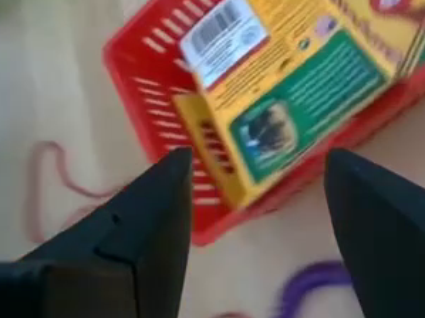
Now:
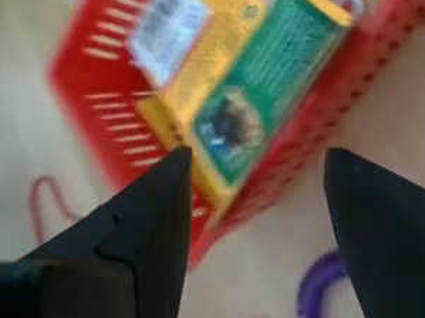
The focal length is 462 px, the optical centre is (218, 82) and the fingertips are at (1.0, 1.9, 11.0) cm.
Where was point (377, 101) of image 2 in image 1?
[384, 144]
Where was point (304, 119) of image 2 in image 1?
[332, 141]
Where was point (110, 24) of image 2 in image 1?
[169, 22]
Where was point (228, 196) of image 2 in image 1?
[253, 192]
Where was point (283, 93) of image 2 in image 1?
[320, 116]
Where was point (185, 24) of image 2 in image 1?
[240, 39]
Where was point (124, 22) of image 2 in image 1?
[182, 23]
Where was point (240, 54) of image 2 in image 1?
[288, 76]
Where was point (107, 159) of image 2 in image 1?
[143, 136]
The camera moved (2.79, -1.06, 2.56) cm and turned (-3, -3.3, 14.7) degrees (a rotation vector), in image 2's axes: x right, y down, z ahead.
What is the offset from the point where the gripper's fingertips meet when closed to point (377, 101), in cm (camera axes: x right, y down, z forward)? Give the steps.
Same point in image 1: (384, 144)
Lens distortion: small
Without the rotation = (384, 144) rotated by (3, 3.3, -14.7) degrees = (421, 73)
Shift in x = 421 - 377 = 44 px
Pixels from centre = 421 - 218 = 203 px
Depth = (focal length · move right - pixels from centre · move ahead) / shift = (462 · 2.79 - 203 · 2.56) / 44 = (1288.98 - 519.68) / 44 = 769.3 / 44 = 17.5 cm
Right of the camera = (x - centre x) · depth / focal length = (377 - 218) · 17.5 / 462 = 6.0 cm
Down from the camera = (y - centre y) · depth / focal length = (101 - 82) · 17.5 / 462 = 0.7 cm
From the fingertips = (right, down, depth) - fingertips = (6.0, 0.7, 17.5) - (1.0, 1.9, 11.0) = (5.0, -1.2, 6.5) cm
Between the fingers? no
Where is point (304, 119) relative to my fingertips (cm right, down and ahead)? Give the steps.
Same point in image 1: (332, 141)
Lens distortion: small
Without the rotation = (332, 141) rotated by (3, 3.3, -14.7) degrees = (368, 83)
Shift in x = 368 - 304 = 64 px
Pixels from centre = 368 - 218 = 150 px
Depth = (focal length · move right - pixels from centre · move ahead) / shift = (462 · 2.79 - 150 · 2.56) / 64 = (1288.98 - 384) / 64 = 904.98 / 64 = 14.1 cm
Right of the camera = (x - centre x) · depth / focal length = (304 - 218) · 14.1 / 462 = 2.6 cm
Down from the camera = (y - centre y) · depth / focal length = (119 - 82) · 14.1 / 462 = 1.1 cm
From the fingertips = (right, down, depth) - fingertips = (2.6, 1.1, 14.1) - (1.0, 1.9, 11.0) = (1.6, -0.8, 3.1) cm
Between the fingers? no
